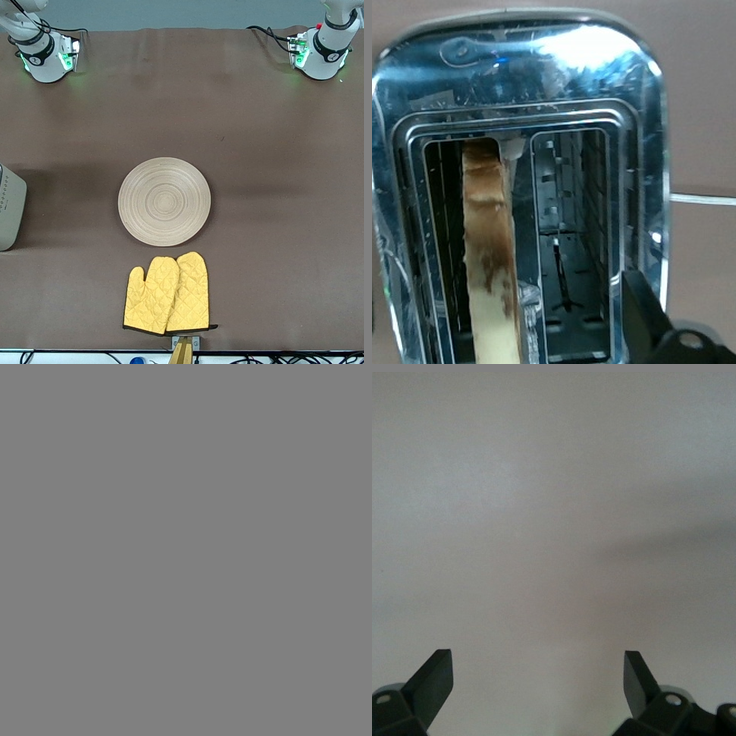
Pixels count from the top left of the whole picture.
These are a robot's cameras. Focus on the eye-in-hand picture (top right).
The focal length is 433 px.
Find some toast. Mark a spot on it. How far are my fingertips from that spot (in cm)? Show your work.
Where the fingertips would meet: pixel (496, 280), depth ≈ 16.4 cm
Toast: pixel (487, 235), depth ≈ 17.2 cm
Forward = object depth − fingertip depth = 17.2 − 16.4 = 0.8 cm
Right of the fingertips ≈ -0.4 cm
Down from the fingertips ≈ -1.5 cm
Total distance = √(forward² + right² + down²) = √(0.8² + (-0.4)² + (-1.5)²) = 1.7 cm
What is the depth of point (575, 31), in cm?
20.2
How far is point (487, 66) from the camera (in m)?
0.199
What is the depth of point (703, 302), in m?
0.446
